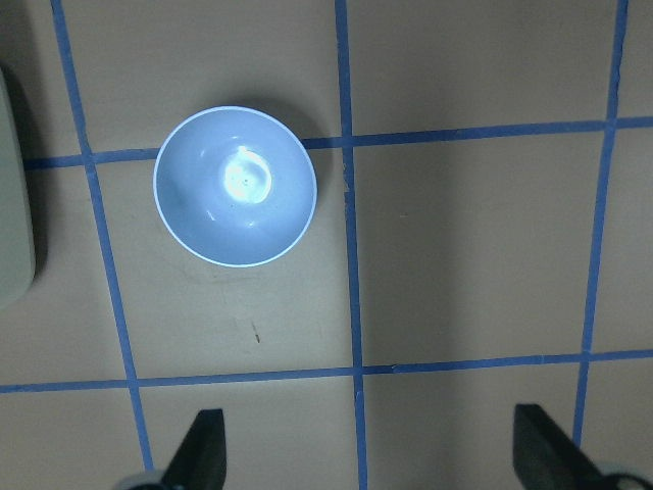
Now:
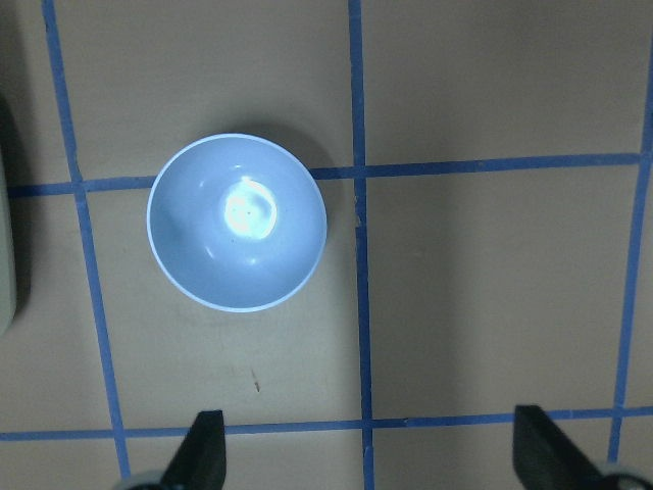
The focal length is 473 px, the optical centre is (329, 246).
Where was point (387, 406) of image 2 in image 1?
[376, 354]
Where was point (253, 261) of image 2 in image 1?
[251, 224]
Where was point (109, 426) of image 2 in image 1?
[123, 376]
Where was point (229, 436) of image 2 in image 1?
[233, 384]
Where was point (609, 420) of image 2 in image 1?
[577, 364]
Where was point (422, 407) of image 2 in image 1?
[407, 355]
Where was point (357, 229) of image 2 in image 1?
[346, 193]
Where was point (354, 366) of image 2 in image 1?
[345, 320]
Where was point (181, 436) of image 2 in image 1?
[189, 384]
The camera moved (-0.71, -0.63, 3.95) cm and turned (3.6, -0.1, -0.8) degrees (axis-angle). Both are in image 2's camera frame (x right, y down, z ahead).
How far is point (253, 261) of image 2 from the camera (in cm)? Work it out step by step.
In image 1: (251, 224)
Lens distortion: small
Without the rotation = (251, 224) rotated by (-3.6, 0.1, 0.8) degrees = (252, 253)
Disparity in y = 253 − 261 = -8 px, too small to triangulate
Estimated depth ≈ 41.2 cm
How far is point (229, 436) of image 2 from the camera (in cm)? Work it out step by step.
In image 1: (233, 384)
Lens distortion: small
Without the rotation = (233, 384) rotated by (-3.6, 0.1, 0.8) degrees = (230, 415)
Disparity in y = 415 − 436 = -21 px
Pixels from centre = 415 − 246 = 169 px
Depth = (focal length × move down − pixels from centre × move ahead) / disparity = (473 × (-0.63) − 169 × 3.95) / (-21) = (-297.99 − 667.55) / (-21) = -965.54 / (-21) = 46.0 cm
